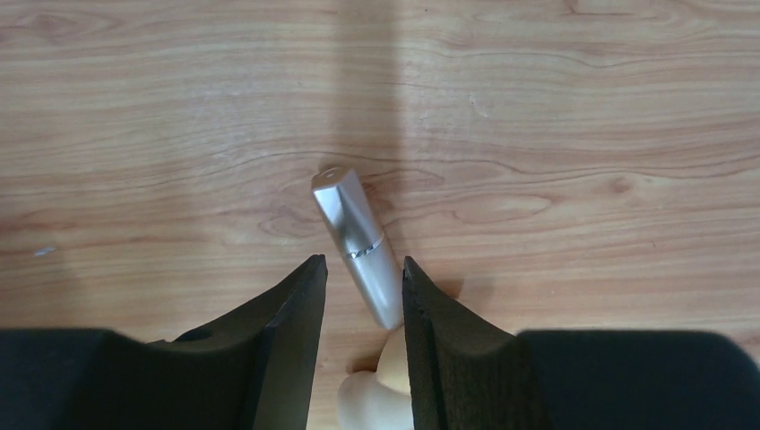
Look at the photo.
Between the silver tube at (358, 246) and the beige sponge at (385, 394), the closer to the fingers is the silver tube.
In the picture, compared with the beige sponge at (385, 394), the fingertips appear higher.
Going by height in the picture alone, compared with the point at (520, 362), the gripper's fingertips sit higher.
